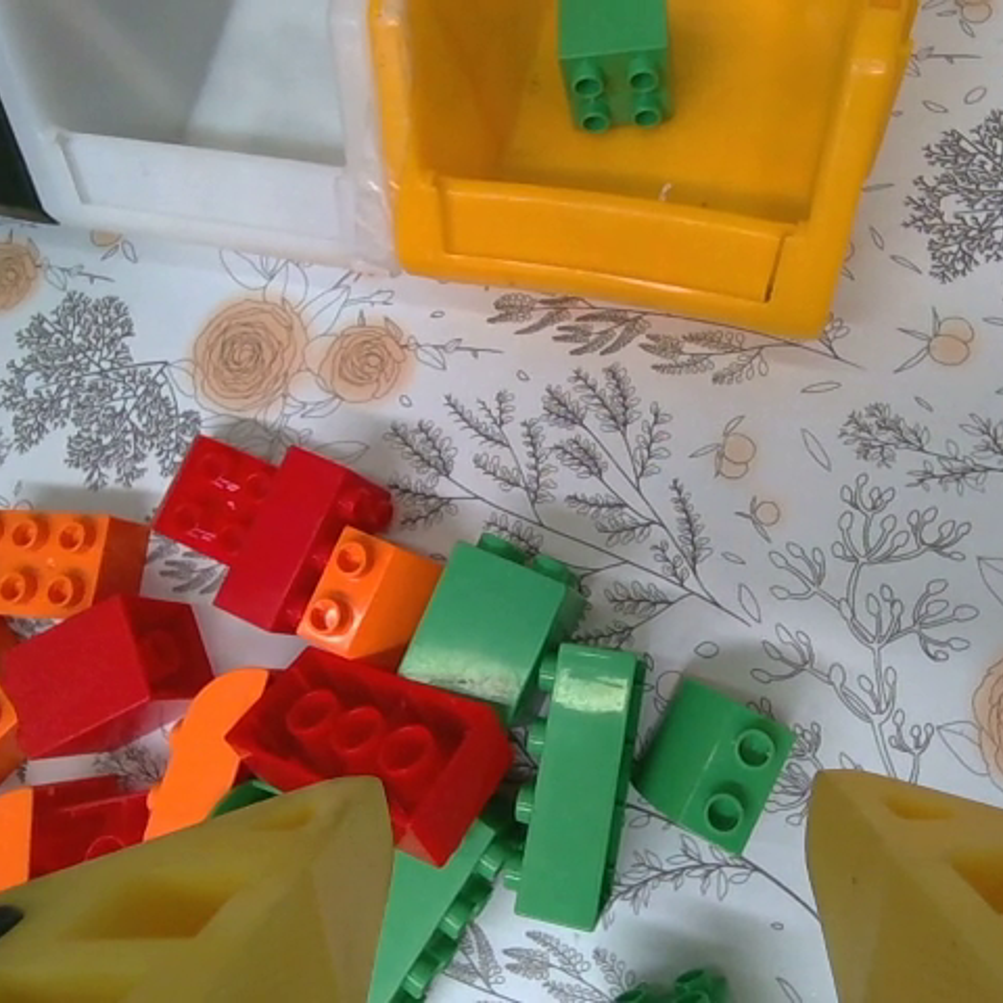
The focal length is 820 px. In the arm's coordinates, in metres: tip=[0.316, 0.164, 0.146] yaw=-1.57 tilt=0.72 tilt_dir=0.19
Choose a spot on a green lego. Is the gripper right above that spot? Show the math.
Green lego: at (613, 40)
Going straight down, the gripper lands at: (668, 763)
Offset right in the image ≈ -0.007 m
Offset up in the image ≈ 0.194 m
Image right, in the arm's axes = (cos(yaw), sin(yaw)) = (cos(-1.57), sin(-1.57)) = (0.001, -1.000)
Image up, in the arm's axes = (-sin(yaw), cos(yaw)) = (1.000, 0.001)
Move = offset right × image right + offset up × image up = -0.007 × (0.001, -1.000) + 0.194 × (1.000, 0.001) = (0.194, 0.007) m
Goal = tip + move = (0.316, 0.164) + (0.194, 0.007) = (0.510, 0.171) m
Distance to move = √(0.194² + 0.007²) = 0.194 m
Lined up (within 0.02 m)? 0.194 ≥ 0.02, so no
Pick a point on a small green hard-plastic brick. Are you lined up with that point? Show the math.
Small green hard-plastic brick: at (431, 899)
Going straight down, the gripper lands at: (668, 763)
Offset right in the image ≈ -0.057 m
Offset up in the image ≈ -0.031 m
Image right, in the arm's axes = (cos(yaw), sin(yaw)) = (cos(-1.57), sin(-1.57)) = (0.001, -1.000)
Image up, in the arm's axes = (-sin(yaw), cos(yaw)) = (1.000, 0.001)
Move = offset right × image right + offset up × image up = -0.057 × (0.001, -1.000) + (-0.031) × (1.000, 0.001) = (-0.031, 0.057) m
Goal = tip + move = (0.316, 0.164) + (-0.031, 0.057) = (0.285, 0.221) m
Distance to move = √((-0.031)² + 0.057²) = 0.065 m
Lined up (within 0.02 m)? 0.065 ≥ 0.02, so no
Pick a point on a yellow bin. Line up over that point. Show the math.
Yellow bin: at (715, 214)
Going straight down, the gripper lands at: (668, 763)
Offset right in the image ≈ 0.018 m
Offset up in the image ≈ 0.132 m
Image right, in the arm's axes = (cos(yaw), sin(yaw)) = (cos(-1.57), sin(-1.57)) = (0.001, -1.000)
Image up, in the arm's axes = (-sin(yaw), cos(yaw)) = (1.000, 0.001)
Move = offset right × image right + offset up × image up = 0.018 × (0.001, -1.000) + 0.132 × (1.000, 0.001) = (0.132, -0.018) m
Goal = tip + move = (0.316, 0.164) + (0.132, -0.018) = (0.448, 0.146) m
Distance to move = √(0.132² + (-0.018)²) = 0.133 m
Lined up before the move (within 0.02 m)? 0.133 ≥ 0.02, so no
